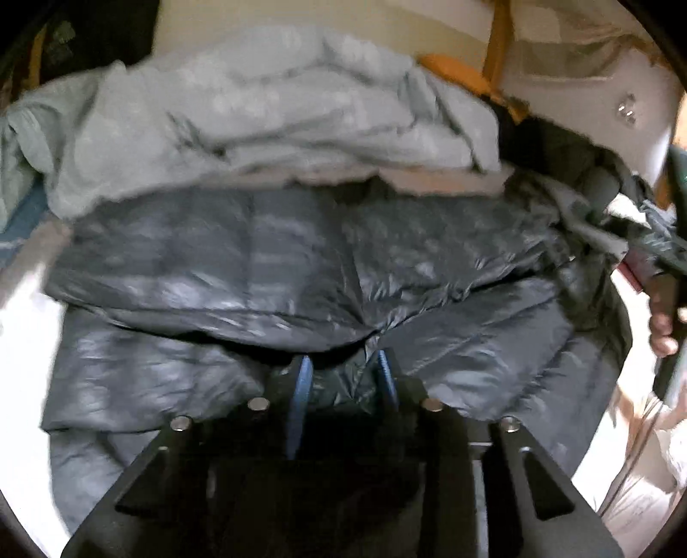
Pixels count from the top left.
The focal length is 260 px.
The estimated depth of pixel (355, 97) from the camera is 39.1 cm.
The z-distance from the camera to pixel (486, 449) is 6.0 cm.
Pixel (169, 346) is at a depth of 12.1 cm.
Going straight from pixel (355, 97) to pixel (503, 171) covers 59.7 cm.
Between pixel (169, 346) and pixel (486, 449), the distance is 15.2 cm.
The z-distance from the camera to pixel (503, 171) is 69.6 cm.
